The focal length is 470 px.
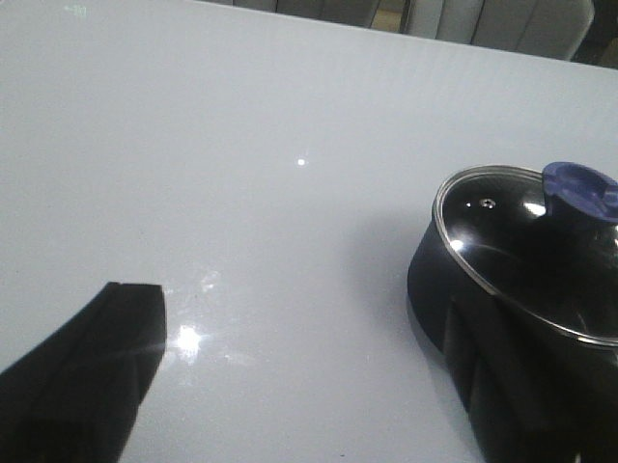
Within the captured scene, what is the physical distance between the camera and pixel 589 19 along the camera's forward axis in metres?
1.18

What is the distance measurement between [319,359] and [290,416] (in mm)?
47

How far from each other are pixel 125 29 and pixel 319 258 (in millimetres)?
469

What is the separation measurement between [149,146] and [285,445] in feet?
1.05

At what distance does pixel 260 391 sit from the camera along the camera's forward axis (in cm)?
31.6

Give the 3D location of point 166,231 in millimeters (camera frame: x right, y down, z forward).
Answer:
(-122, 19, 404)

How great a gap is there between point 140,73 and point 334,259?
356 mm

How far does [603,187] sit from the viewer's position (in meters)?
0.31

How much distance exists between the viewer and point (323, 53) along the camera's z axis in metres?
0.73

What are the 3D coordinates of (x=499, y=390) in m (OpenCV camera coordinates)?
(0.033, 0.031, 0.082)

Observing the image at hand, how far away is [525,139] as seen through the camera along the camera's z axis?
643mm

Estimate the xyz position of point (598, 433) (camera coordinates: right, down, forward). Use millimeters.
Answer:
(42, 32, 69)

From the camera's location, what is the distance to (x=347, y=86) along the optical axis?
663 millimetres

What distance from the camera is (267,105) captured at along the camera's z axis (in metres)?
0.59

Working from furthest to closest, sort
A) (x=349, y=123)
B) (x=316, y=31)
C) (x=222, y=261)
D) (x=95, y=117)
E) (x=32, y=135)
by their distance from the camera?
(x=316, y=31)
(x=349, y=123)
(x=95, y=117)
(x=32, y=135)
(x=222, y=261)

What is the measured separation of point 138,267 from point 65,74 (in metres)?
0.31

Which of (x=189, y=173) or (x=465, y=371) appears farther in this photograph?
(x=189, y=173)

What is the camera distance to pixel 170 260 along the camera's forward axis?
15.03 inches

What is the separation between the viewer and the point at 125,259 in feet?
1.23

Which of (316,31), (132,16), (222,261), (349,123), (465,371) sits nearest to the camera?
(465,371)

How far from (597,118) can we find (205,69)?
0.59m

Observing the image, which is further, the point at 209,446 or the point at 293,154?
the point at 293,154

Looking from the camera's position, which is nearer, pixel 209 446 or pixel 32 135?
pixel 209 446
